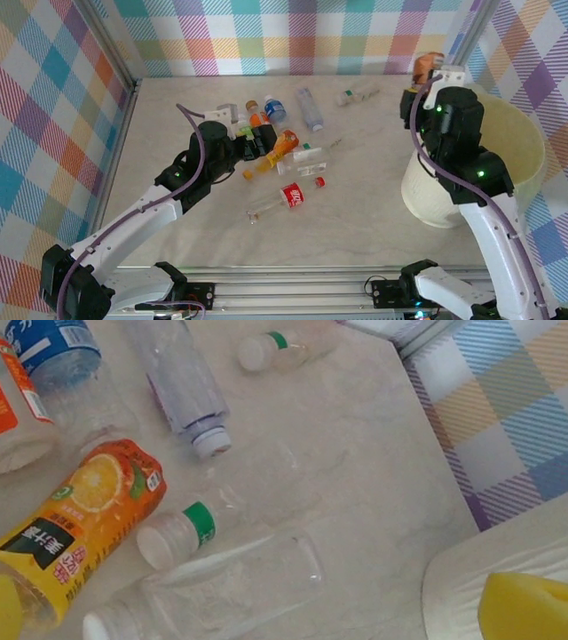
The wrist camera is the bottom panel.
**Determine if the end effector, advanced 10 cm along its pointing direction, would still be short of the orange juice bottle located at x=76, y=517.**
Yep.

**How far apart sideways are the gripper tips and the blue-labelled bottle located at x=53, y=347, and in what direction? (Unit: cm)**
14.2 cm left.

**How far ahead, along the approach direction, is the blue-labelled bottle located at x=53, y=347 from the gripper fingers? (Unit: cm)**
26.2 cm.

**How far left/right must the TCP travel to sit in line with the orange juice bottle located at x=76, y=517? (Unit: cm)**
10.5 cm left.

